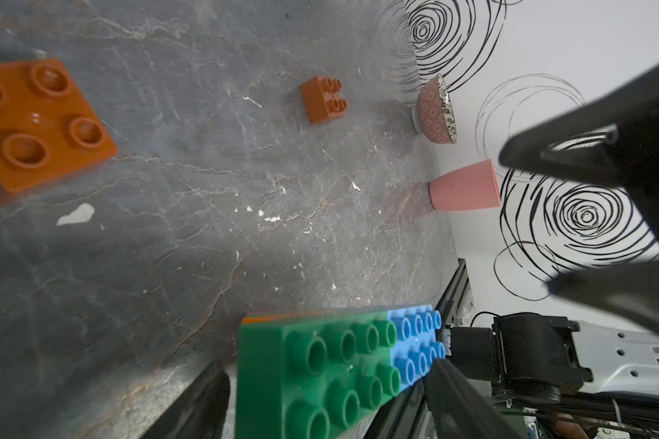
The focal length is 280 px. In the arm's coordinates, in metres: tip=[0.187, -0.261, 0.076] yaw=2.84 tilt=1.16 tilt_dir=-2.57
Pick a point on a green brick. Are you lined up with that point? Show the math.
Green brick: pixel (314, 366)
Going straight down, the gripper lands at: (326, 367)
Error right in the image: about -0.017 m
Error up in the image: about 0.003 m
Image right, in the arm's axes = (cos(yaw), sin(yaw)) = (cos(2.84), sin(2.84)) = (-0.955, 0.297)
Image up, in the arm's axes = (-sin(yaw), cos(yaw)) = (-0.297, -0.955)
Move = error right * image right + error up * image up = -0.017 * (-0.955, 0.297) + 0.003 * (-0.297, -0.955) = (0.015, -0.008) m
New position = tip + move = (0.187, -0.261) + (0.015, -0.008) = (0.202, -0.269) m
Length of the move = sqrt(0.015^2 + (-0.008)^2) = 0.017 m
Lined up (within 0.02 m)? 0.017 < 0.02, so yes
